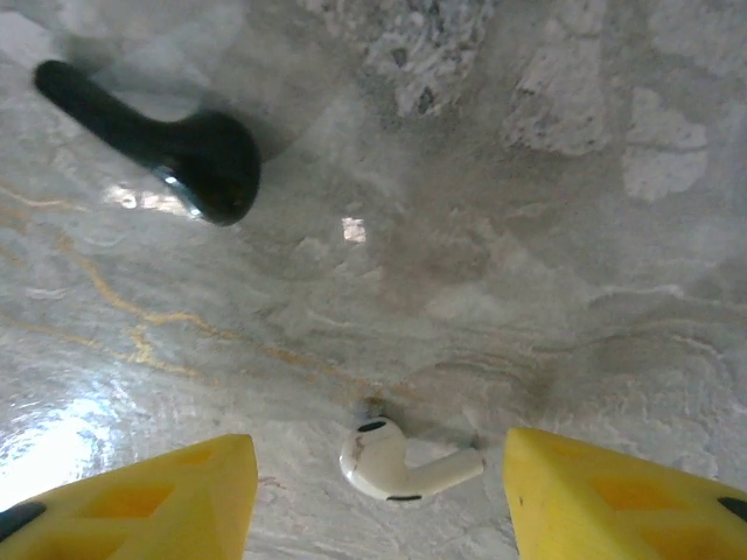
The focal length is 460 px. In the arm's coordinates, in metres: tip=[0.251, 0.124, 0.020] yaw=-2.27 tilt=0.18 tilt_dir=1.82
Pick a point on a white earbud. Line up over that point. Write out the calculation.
White earbud: at (371, 457)
Where the gripper would land: (382, 433)
Gap right in the image: about -0.003 m
Gap up in the image: about -0.005 m
Image right, in the arm's axes = (cos(yaw), sin(yaw)) = (cos(-2.27), sin(-2.27)) = (-0.644, -0.765)
Image up, in the arm's axes = (-sin(yaw), cos(yaw)) = (0.765, -0.644)
Move = gap right * image right + gap up * image up = -0.003 * (-0.644, -0.765) + (-0.005) * (0.765, -0.644) = (-0.002, 0.006) m
Target = tip + move = (0.251, 0.124) + (-0.002, 0.006) = (0.249, 0.130) m
Distance to move = sqrt((-0.002)^2 + 0.006^2) = 0.006 m
Already lined up (within 0.02 m)? 0.006 < 0.02, so yes
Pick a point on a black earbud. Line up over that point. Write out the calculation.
Black earbud: at (203, 154)
Where the gripper would land: (382, 433)
Gap right in the image: about -0.022 m
Gap up in the image: about 0.062 m
Image right, in the arm's axes = (cos(yaw), sin(yaw)) = (cos(-2.27), sin(-2.27)) = (-0.644, -0.765)
Image up, in the arm's axes = (-sin(yaw), cos(yaw)) = (0.765, -0.644)
Move = gap right * image right + gap up * image up = -0.022 * (-0.644, -0.765) + 0.062 * (0.765, -0.644) = (0.062, -0.023) m
Target = tip + move = (0.251, 0.124) + (0.062, -0.023) = (0.313, 0.101) m
Distance to move = sqrt(0.062^2 + (-0.023)^2) = 0.066 m
Already lined up (within 0.02 m)? 0.066 >= 0.02, so no
